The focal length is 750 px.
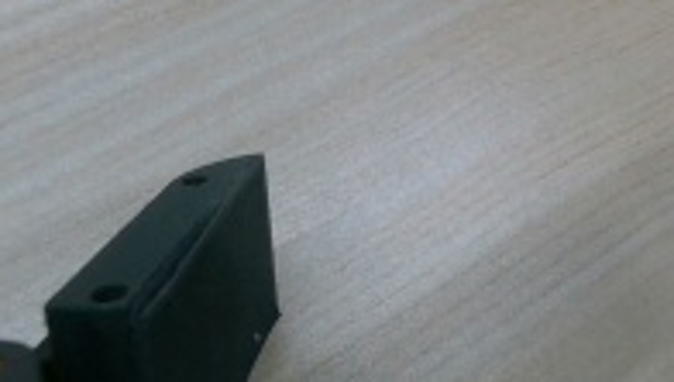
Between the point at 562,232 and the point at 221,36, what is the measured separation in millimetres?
66

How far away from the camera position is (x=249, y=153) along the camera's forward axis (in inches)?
4.88

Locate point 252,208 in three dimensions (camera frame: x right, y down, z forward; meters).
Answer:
(-0.009, 0.002, 0.090)

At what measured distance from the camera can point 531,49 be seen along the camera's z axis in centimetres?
13.1

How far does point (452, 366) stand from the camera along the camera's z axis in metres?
0.111

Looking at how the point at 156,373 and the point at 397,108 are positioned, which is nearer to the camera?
the point at 156,373

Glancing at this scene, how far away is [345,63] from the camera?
13.0 centimetres

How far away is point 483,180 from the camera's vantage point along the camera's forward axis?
0.400 ft

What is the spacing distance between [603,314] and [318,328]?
44 millimetres

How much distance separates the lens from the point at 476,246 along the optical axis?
0.118m

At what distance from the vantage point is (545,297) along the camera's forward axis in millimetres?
115

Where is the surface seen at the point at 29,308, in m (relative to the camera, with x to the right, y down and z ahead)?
(-0.042, 0.016, 0.116)

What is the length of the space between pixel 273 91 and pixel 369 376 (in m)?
0.049

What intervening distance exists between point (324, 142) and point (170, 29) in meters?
0.033

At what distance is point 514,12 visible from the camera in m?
0.134

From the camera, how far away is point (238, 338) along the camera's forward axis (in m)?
0.087

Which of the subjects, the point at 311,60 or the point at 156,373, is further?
the point at 311,60

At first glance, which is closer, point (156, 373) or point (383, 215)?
point (156, 373)

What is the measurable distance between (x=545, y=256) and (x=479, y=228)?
11 millimetres

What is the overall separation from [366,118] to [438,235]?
2.3 cm

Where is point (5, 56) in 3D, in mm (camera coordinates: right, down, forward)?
(-52, -22, 130)
